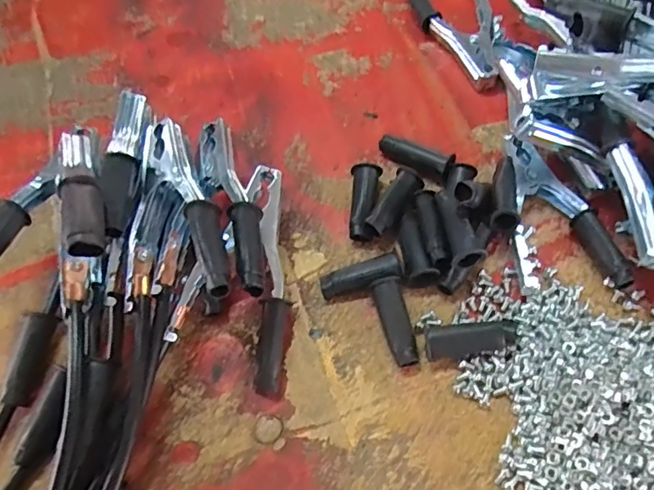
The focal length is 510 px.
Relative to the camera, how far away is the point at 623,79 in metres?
0.32

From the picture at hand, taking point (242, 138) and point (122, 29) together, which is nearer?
point (242, 138)

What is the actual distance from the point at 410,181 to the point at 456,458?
0.674 feet

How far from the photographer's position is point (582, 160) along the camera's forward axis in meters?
0.39

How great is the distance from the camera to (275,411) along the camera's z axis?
0.34 meters

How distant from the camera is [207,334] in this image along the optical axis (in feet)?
1.22

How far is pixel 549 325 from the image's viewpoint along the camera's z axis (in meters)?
0.34

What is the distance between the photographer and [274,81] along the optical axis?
477 mm

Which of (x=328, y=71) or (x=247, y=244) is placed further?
(x=328, y=71)

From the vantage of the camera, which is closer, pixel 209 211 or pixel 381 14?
pixel 209 211

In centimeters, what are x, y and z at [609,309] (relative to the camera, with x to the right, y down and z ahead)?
(20.5, 4.7, 35.4)

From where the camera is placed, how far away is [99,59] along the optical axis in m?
0.51

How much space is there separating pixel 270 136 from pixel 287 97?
0.147 feet

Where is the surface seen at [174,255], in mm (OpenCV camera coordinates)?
(-103, 7, 357)

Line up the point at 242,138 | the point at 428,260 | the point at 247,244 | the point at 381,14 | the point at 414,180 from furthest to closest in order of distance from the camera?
the point at 381,14, the point at 242,138, the point at 414,180, the point at 428,260, the point at 247,244

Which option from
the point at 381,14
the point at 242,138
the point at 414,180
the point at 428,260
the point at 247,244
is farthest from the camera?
the point at 381,14

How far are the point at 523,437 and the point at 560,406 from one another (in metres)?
0.03

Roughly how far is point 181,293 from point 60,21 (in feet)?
1.22

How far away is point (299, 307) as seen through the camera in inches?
14.76

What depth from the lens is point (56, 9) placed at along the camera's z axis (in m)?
0.56

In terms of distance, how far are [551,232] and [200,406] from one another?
0.948 ft

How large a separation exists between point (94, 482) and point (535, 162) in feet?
1.23

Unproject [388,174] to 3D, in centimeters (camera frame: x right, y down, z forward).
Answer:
(5.2, -5.9, 42.0)
